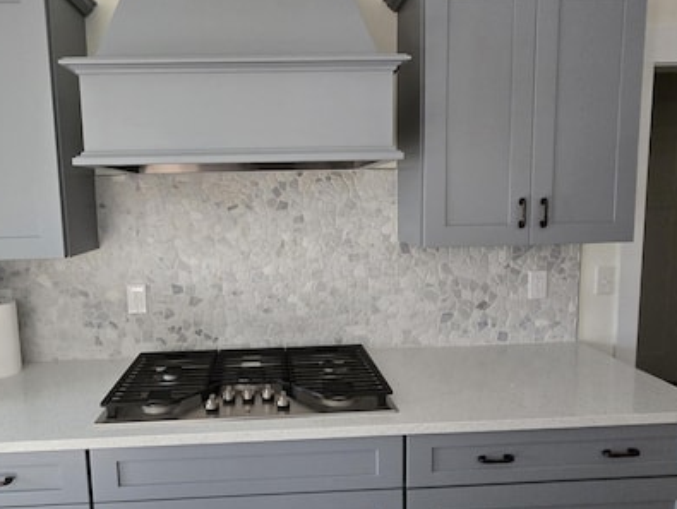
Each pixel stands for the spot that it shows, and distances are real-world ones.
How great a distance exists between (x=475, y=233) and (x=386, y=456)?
2.74ft

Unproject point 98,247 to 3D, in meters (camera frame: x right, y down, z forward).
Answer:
(-1.00, -0.03, 1.91)

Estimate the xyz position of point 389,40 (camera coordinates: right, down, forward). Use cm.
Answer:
(19, -87, 204)

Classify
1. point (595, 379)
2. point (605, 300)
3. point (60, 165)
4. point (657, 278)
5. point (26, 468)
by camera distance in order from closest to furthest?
point (26, 468)
point (60, 165)
point (595, 379)
point (605, 300)
point (657, 278)

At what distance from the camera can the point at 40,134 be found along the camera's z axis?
154cm

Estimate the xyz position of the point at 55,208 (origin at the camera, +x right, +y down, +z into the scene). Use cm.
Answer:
(-98, -16, 157)

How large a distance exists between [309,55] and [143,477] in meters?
1.35

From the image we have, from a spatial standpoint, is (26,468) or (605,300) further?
(605,300)

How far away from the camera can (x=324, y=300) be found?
6.92ft

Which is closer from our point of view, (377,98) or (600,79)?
(377,98)

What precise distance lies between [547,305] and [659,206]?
2.49m

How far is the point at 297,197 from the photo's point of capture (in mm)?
2041

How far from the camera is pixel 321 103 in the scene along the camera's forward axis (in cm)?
150

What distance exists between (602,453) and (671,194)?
3.23 metres

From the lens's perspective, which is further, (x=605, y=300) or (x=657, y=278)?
(x=657, y=278)

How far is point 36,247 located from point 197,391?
752 millimetres

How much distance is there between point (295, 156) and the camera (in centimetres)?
149

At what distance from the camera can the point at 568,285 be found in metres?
2.28

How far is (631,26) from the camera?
5.96ft

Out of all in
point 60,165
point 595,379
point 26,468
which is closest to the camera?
point 26,468

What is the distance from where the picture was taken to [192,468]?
140 cm

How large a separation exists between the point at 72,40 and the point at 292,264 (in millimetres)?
1206

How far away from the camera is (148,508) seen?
54.6 inches
